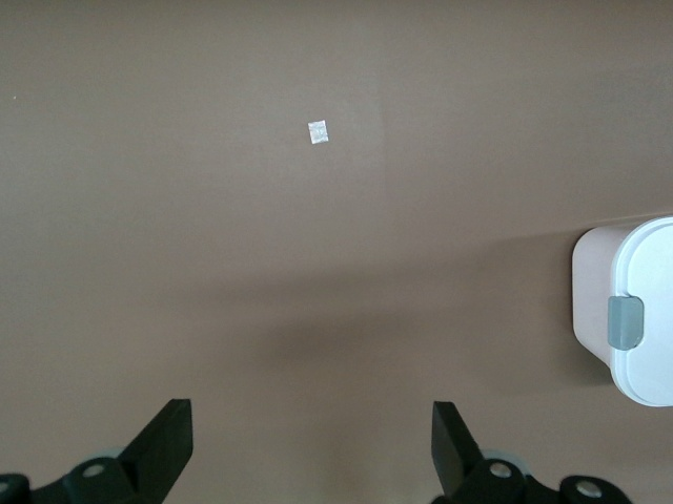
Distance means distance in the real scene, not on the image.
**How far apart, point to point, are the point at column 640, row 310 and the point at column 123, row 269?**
27 in

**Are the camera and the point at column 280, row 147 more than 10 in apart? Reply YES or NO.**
YES

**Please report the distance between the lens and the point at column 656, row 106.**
23 in

